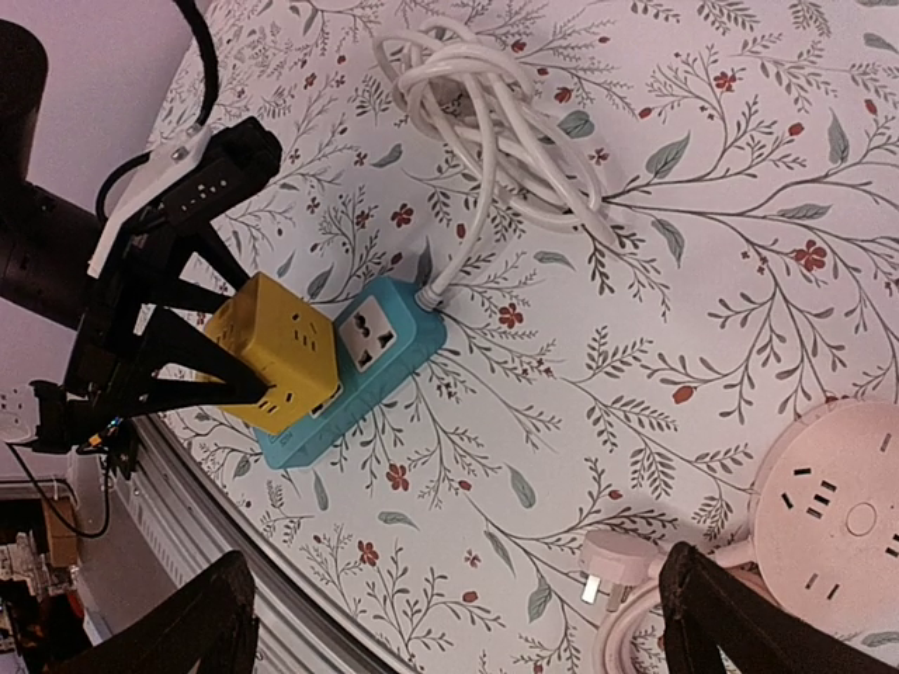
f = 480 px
The sideways direction that takes the gripper away from the teal socket block near (388, 336) is right.
To line the yellow cube plug up with the gripper, the robot's other arm would have to move it in this image to the right.
